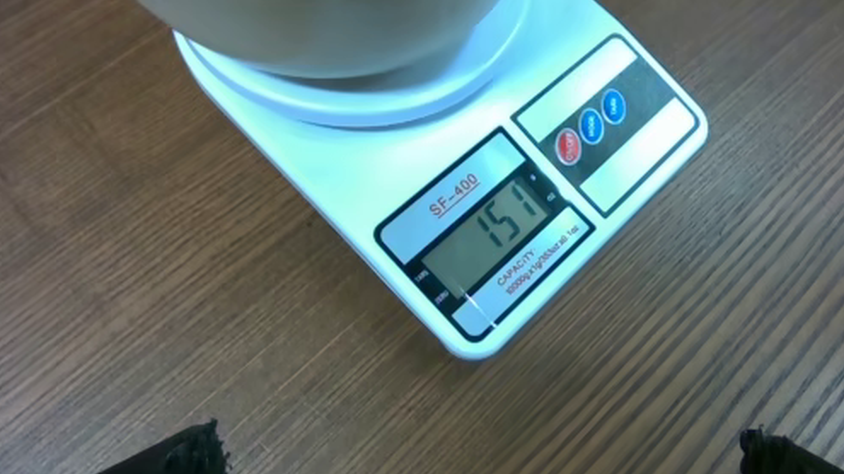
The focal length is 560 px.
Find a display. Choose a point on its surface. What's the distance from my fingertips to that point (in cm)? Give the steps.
Where the fingertips would meet: pixel (489, 460), depth ~ 9.5 cm
Display: pixel (505, 219), depth ~ 21.1 cm
Forward = object depth - fingertip depth = 21.1 - 9.5 = 11.6 cm
Right of the fingertips ~ 0.5 cm
Down from the fingertips ~ -5.1 cm
Straight-line distance = sqrt(forward**2 + right**2 + down**2) = sqrt(11.6**2 + 0.5**2 + (-5.1)**2) = 12.7 cm
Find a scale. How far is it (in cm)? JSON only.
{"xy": [479, 159], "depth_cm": 21.4}
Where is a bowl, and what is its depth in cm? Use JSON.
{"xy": [309, 29], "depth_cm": 14.5}
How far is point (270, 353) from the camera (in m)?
0.205
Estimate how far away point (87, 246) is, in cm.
20.8
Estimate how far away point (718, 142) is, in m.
0.258
